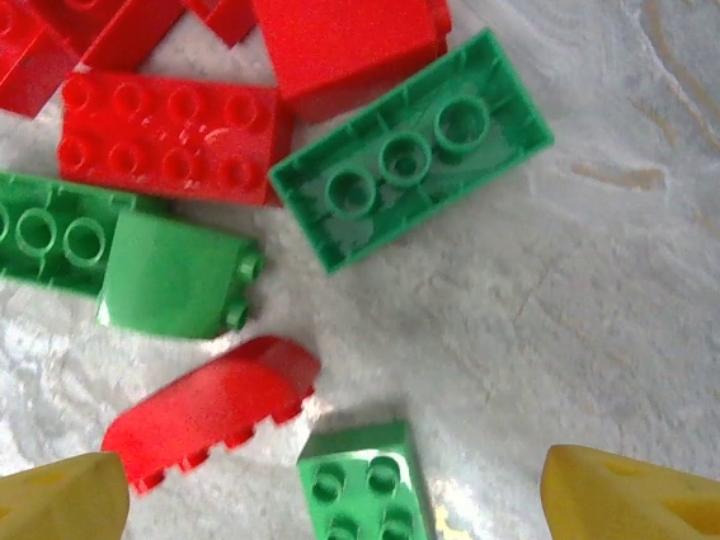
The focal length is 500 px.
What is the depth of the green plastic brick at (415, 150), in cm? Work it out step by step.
Actual span: about 6.3 cm
Endpoints: (299, 223), (521, 84)
Span in the image = sqrt((521 - 299)^2 + (223 - 84)^2) = 262 px
Distance from the camera = focal length * actual span / span in the image = 500 * 6.3 / 262 = 12.0 cm
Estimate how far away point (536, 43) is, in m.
0.135
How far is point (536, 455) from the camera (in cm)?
14.7
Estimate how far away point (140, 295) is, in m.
0.134
